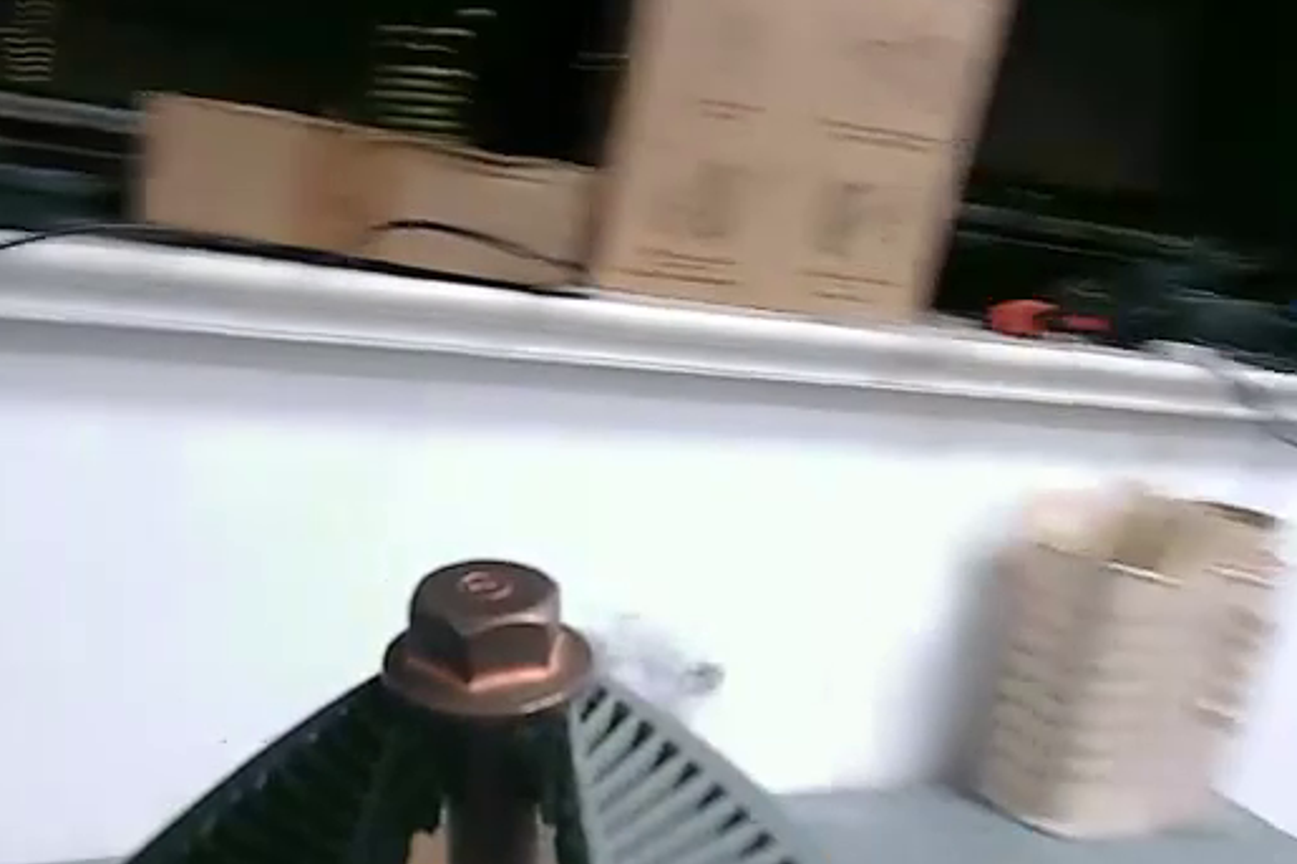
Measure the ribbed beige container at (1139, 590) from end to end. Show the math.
True span ~ 18.7 cm
Opposite edges: (1099, 836), (1155, 498)
Apparent span = sqrt((1155 - 1099)**2 + (836 - 498)**2) = 343 px
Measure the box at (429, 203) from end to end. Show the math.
True span ~ 19.1 cm
Opposite edges: (142, 156), (587, 229)
Apparent span = sqrt((587 - 142)**2 + (229 - 156)**2) = 451 px
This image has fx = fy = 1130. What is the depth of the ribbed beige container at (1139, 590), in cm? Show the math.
Distance from the camera = focal length * true span / apparent span = 1130 * 18.7 / 343 = 61.6 cm
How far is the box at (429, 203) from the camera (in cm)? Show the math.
Distance from the camera = focal length * true span / apparent span = 1130 * 19.1 / 451 = 47.9 cm
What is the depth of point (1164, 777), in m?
0.63
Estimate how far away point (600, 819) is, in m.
0.10
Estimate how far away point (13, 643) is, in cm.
46.6
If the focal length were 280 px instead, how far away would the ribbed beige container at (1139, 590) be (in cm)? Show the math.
Distance from the camera = focal length * true span / apparent span = 280 * 18.7 / 343 = 15.3 cm
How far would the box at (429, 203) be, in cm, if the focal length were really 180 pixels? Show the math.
Distance from the camera = focal length * true span / apparent span = 180 * 19.1 / 451 = 7.6 cm
